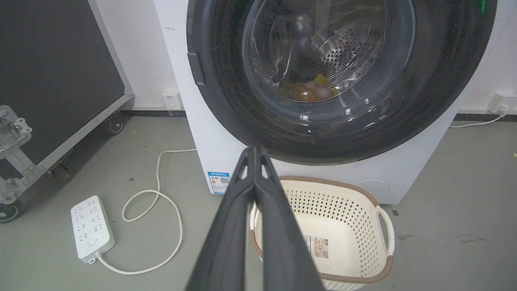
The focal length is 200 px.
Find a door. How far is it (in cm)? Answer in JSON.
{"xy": [218, 93], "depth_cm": 40.7}
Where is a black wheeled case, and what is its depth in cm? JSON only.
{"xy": [52, 81], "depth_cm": 69.3}
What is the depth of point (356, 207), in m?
0.538
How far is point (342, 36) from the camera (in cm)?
36.8
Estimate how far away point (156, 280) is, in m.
0.510
